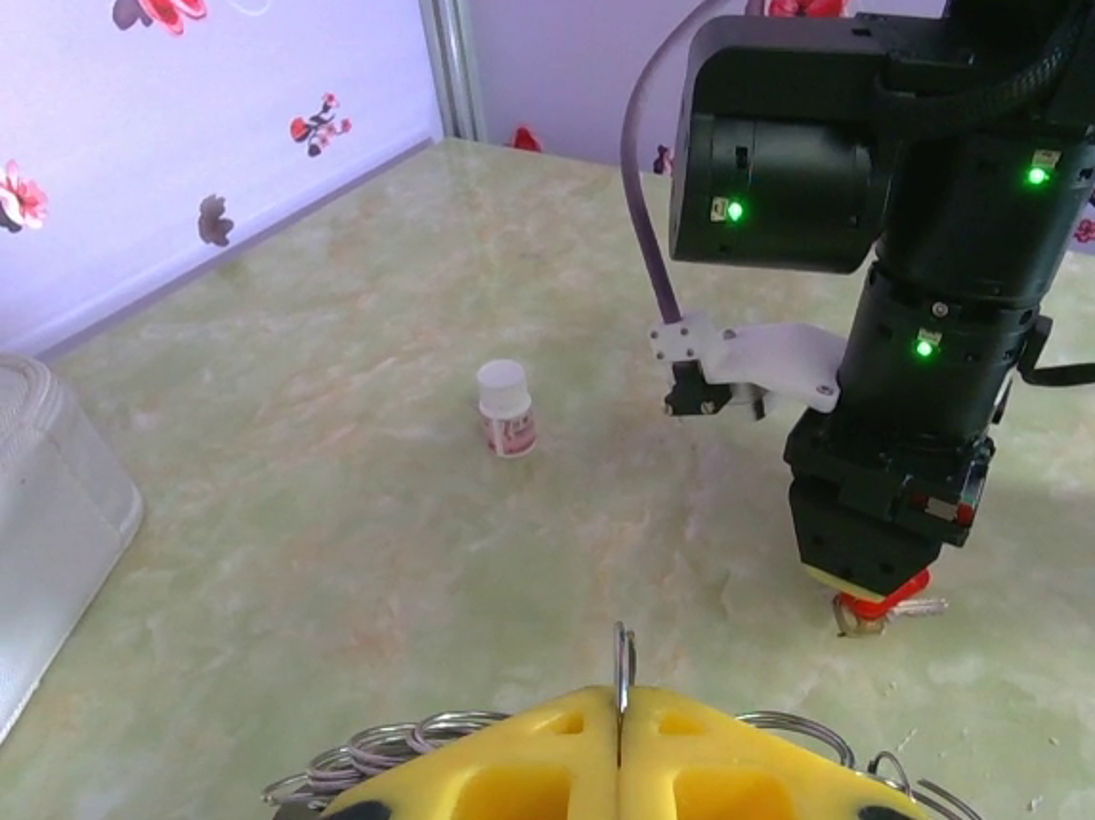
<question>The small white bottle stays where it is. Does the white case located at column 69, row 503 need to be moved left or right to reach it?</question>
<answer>right</answer>
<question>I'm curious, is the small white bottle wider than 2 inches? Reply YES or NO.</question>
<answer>NO</answer>
